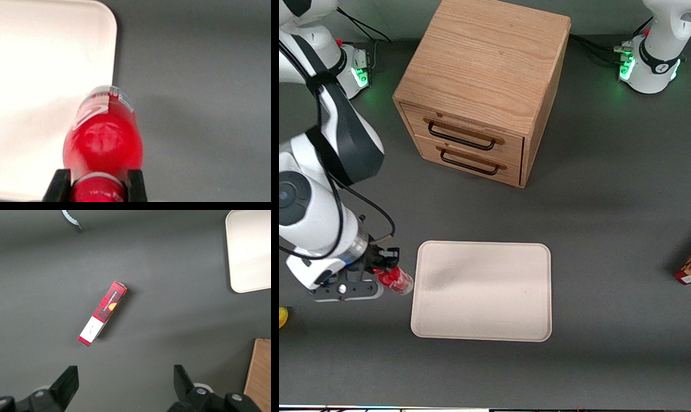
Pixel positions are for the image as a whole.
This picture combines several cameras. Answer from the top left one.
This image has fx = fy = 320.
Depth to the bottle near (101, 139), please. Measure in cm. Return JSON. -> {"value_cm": 17.0}
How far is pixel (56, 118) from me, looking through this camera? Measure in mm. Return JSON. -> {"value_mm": 409}
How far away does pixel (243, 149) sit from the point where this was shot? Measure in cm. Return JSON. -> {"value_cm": 42.8}
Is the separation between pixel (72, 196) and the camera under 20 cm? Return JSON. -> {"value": true}
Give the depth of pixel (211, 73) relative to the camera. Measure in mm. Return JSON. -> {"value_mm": 413}
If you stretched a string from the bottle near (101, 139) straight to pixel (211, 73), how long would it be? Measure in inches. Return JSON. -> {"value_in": 10.8}
